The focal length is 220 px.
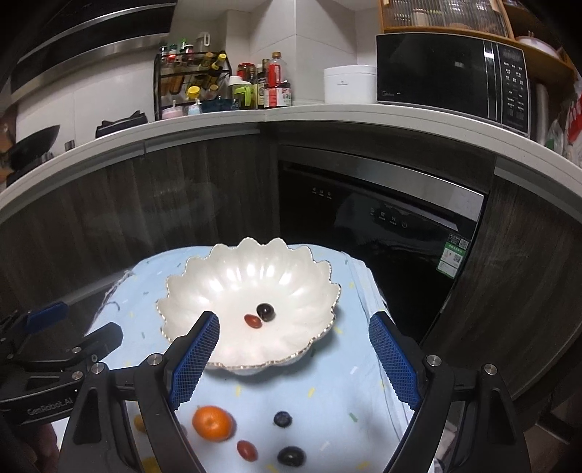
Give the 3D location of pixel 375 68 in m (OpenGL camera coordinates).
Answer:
(0.269, 0.599, -0.518)

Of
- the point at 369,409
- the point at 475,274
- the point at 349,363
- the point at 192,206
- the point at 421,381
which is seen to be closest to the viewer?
the point at 421,381

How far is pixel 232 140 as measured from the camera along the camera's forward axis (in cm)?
60.0

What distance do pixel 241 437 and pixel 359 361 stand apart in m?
0.190

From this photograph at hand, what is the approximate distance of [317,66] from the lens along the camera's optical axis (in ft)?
2.156

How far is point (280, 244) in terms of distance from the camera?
1.447ft

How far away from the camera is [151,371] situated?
0.061 metres

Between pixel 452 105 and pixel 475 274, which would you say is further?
pixel 452 105

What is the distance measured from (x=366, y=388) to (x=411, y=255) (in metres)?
0.297

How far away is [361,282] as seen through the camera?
0.418 meters

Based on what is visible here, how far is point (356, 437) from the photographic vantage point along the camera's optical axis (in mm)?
186

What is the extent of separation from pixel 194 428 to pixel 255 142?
2.399ft

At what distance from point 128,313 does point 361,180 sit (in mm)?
572

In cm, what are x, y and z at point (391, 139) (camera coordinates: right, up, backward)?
(19.1, 21.5, -36.9)

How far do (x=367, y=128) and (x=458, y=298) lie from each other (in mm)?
398

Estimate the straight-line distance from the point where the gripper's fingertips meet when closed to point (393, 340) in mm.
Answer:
61

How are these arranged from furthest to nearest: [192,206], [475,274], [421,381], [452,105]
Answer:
[192,206], [452,105], [475,274], [421,381]

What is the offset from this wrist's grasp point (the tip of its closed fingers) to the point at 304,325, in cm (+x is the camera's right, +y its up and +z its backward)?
(1.5, -7.9, -20.5)

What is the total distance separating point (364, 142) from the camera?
1.387 feet

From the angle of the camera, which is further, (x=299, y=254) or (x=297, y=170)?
(x=297, y=170)

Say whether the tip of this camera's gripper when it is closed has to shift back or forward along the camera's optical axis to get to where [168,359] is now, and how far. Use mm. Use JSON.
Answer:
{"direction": "back", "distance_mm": 59}

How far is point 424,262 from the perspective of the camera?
0.408 meters

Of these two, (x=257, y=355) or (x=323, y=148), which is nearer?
(x=257, y=355)

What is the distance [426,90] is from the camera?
0.388 m

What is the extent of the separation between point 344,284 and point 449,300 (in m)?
0.233

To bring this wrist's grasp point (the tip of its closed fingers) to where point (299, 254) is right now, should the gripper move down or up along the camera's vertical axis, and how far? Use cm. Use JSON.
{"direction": "up", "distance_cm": 3.0}

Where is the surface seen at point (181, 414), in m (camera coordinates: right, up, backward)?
(-0.146, -0.213, -0.205)
